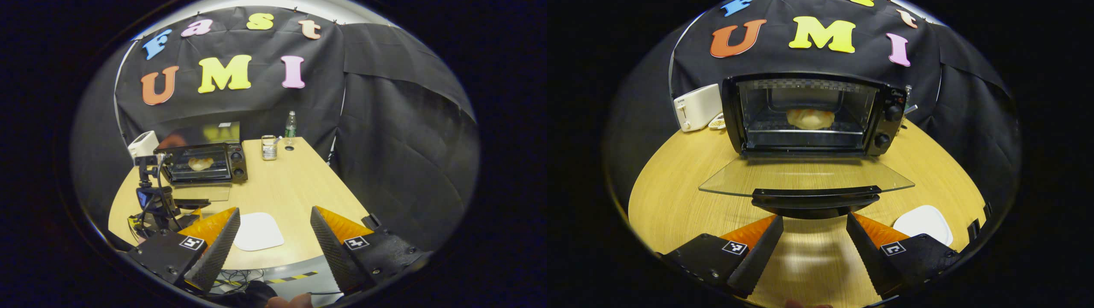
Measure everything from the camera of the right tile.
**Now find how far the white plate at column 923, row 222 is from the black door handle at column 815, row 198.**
0.210 metres

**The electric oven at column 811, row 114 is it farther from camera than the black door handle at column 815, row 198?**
yes

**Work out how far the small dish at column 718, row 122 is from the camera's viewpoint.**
0.384 metres

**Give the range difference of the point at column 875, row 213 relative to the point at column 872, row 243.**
0.118 metres

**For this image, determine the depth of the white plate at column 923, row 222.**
0.164 metres

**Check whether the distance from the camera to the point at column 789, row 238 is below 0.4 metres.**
yes

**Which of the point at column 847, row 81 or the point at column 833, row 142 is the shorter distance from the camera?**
the point at column 847, row 81

